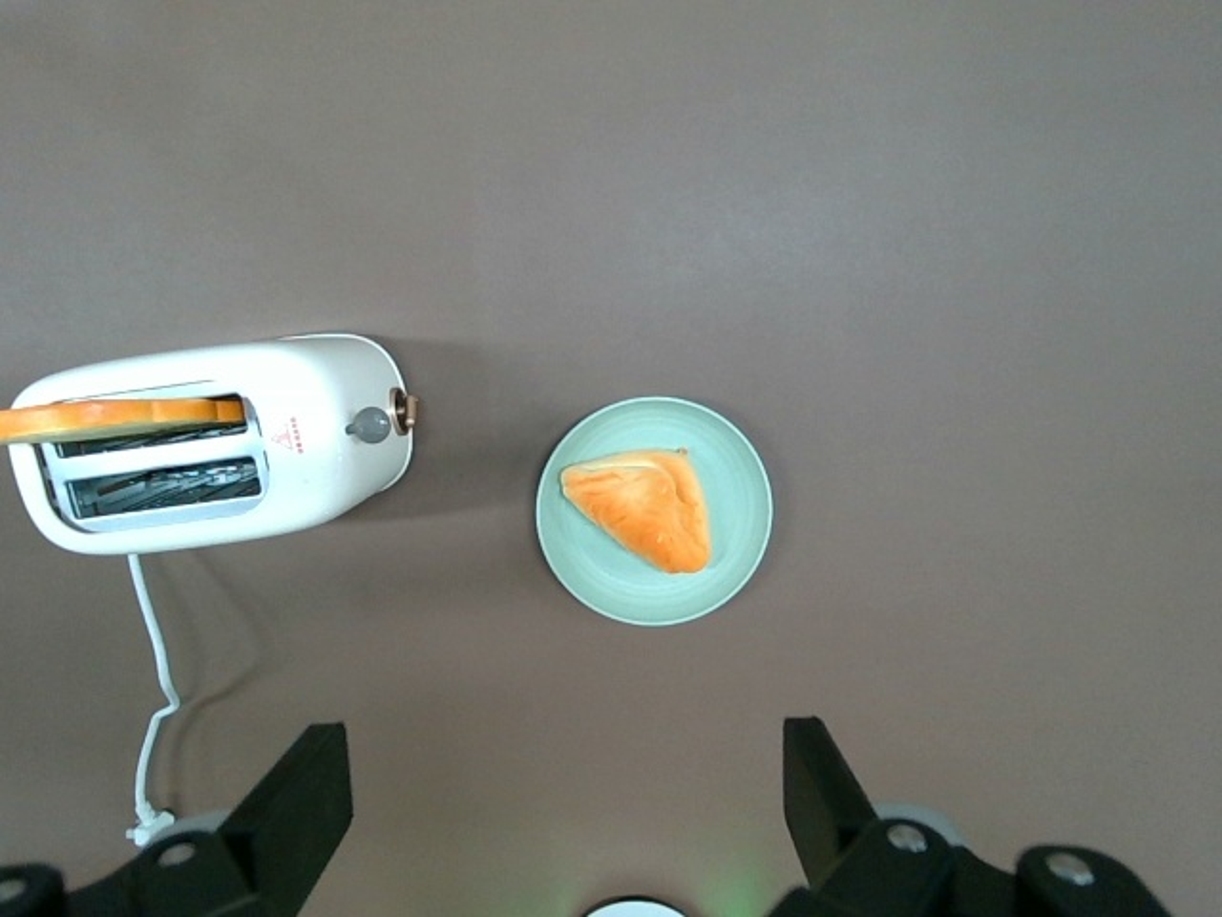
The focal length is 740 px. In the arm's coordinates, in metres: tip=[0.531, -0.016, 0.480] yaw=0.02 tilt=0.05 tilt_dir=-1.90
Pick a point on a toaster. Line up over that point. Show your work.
Toaster: at (314, 469)
Spot straight below the gripper: (620, 422)
Error right in the image ≈ -0.196 m
Error up in the image ≈ -0.006 m
Image right, in the arm's axes = (cos(yaw), sin(yaw)) = (cos(0.02), sin(0.02)) = (1.000, 0.020)
Image up, in the arm's axes = (-sin(yaw), cos(yaw)) = (-0.020, 1.000)
Move = error right × image right + error up × image up = -0.196 × (1.000, 0.020) + (-0.006) × (-0.020, 1.000) = (-0.196, -0.010) m
Goal = tip + move = (0.531, -0.016) + (-0.196, -0.010) = (0.335, -0.026) m
Distance to move = √((-0.196)² + (-0.010)²) = 0.196 m
Lined up before moving (within 0.02 m)? 0.196 ≥ 0.02, so no
